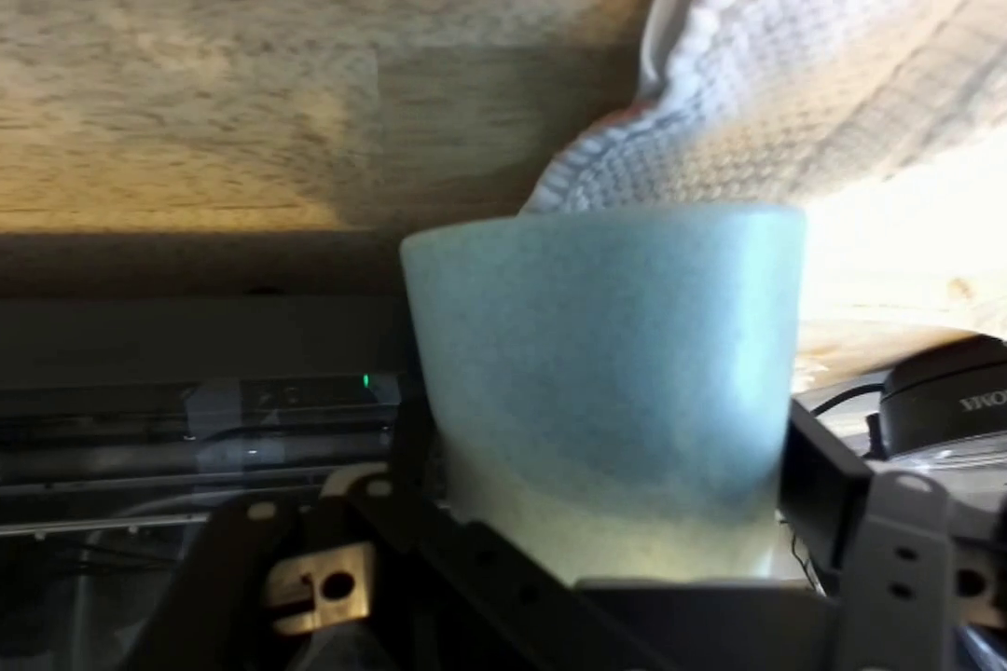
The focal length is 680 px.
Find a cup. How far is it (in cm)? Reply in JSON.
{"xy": [608, 345], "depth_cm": 11.1}
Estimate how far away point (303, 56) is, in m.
0.144
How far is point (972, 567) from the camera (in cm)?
11.3
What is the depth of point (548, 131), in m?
0.176
